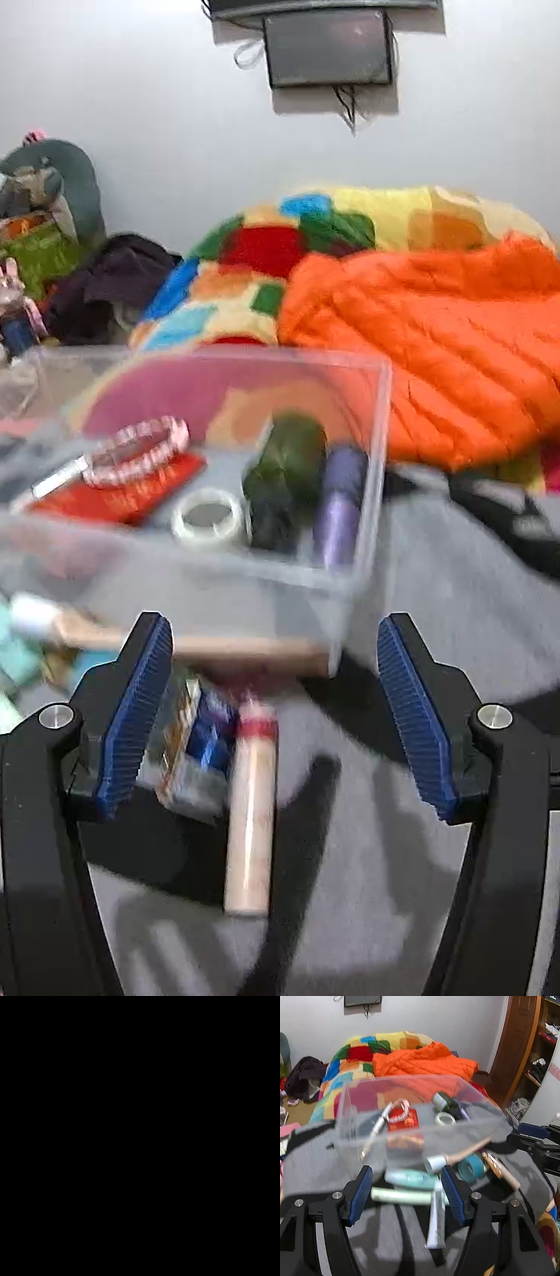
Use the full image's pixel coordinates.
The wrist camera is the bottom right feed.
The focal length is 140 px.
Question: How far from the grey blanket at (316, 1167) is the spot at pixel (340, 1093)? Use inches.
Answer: about 14.2 inches

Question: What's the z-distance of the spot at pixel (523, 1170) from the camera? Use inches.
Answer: about 8.8 inches

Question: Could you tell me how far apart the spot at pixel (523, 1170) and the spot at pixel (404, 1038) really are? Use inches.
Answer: about 36.0 inches

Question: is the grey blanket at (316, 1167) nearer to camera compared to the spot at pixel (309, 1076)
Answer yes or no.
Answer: yes

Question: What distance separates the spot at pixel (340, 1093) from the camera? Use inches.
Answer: about 17.0 inches

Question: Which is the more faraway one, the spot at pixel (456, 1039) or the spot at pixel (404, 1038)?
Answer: the spot at pixel (456, 1039)

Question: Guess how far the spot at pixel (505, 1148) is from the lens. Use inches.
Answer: about 10.4 inches

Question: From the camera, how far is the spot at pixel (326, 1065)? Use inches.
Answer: about 30.1 inches

